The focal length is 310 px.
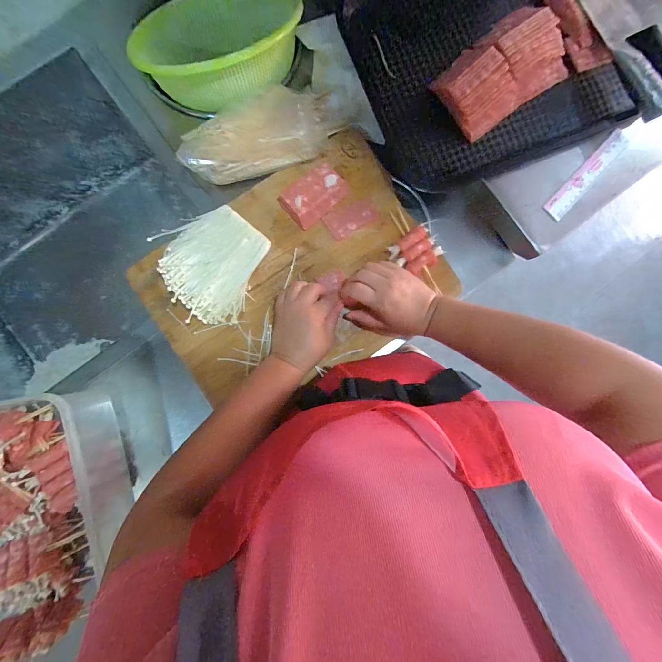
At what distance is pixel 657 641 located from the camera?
11.2cm

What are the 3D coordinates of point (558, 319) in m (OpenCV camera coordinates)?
(1.078, -0.053, 1.463)

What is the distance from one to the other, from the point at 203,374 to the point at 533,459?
39.0cm

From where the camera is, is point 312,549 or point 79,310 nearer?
point 312,549

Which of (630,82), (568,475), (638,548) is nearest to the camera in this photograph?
(638,548)

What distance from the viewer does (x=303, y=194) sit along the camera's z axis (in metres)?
0.427

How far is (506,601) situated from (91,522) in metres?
0.424

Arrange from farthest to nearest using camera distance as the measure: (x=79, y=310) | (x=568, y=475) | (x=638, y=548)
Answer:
(x=79, y=310) > (x=568, y=475) > (x=638, y=548)

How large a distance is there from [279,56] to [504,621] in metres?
0.627

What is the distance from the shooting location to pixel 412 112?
1.502 feet

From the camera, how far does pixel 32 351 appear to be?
704 millimetres

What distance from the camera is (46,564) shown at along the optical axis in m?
0.386

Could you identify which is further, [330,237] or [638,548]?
[330,237]

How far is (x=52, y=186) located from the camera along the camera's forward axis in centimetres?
65.2

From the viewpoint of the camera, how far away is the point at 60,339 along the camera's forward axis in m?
0.698

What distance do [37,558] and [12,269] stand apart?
2.120ft

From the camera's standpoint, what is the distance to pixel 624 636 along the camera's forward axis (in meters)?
0.114

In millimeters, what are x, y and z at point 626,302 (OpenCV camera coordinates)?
(1435, -140, 1503)

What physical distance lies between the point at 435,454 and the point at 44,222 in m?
0.931

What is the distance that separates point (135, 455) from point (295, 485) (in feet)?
1.268

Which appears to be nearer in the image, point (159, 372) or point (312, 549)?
point (312, 549)

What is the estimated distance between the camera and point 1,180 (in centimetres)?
58.7

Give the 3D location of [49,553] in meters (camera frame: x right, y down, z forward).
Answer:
(-0.356, 0.281, 0.392)
